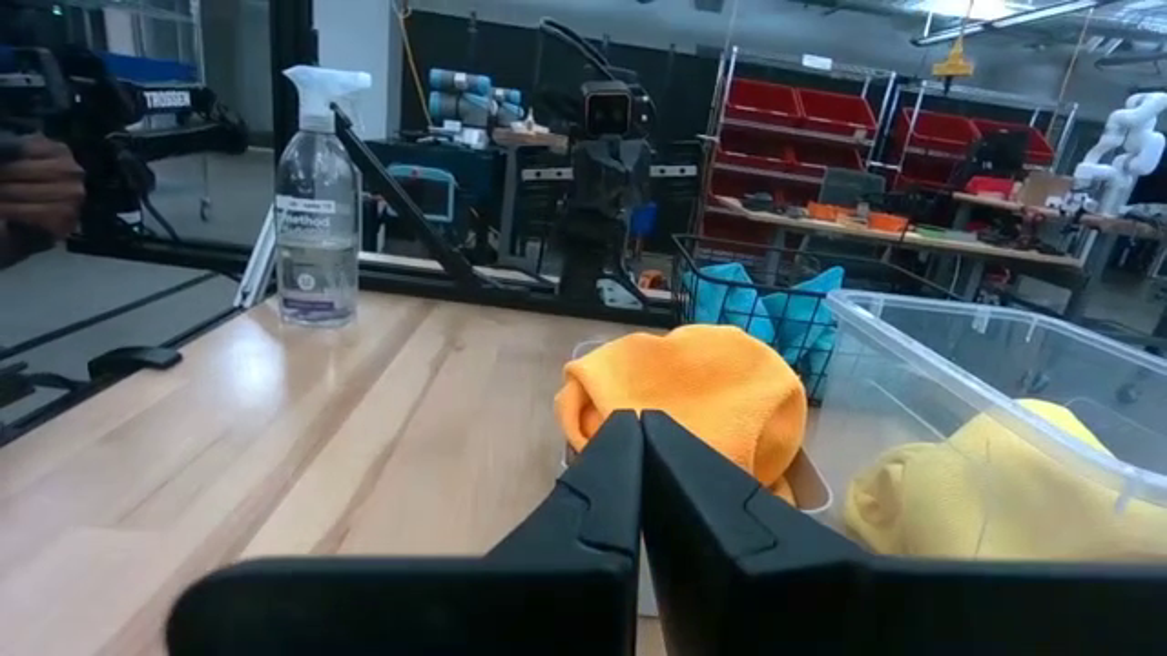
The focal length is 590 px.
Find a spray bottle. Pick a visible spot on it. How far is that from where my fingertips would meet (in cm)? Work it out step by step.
Where the fingertips would meet: at (645, 430), depth: about 10.9 cm
Spray bottle: at (314, 201), depth: about 57.0 cm
Ahead = object depth - fingertip depth = 57.0 - 10.9 = 46.1 cm
Right of the fingertips: about -27.6 cm
Down from the fingertips: about -14.4 cm
Distance = sqrt(ahead^2 + right^2 + down^2) = sqrt(46.1^2 + (-27.6)^2 + (-14.4)^2) = 55.6 cm
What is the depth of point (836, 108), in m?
4.04
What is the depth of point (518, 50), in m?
4.02
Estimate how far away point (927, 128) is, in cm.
397.4
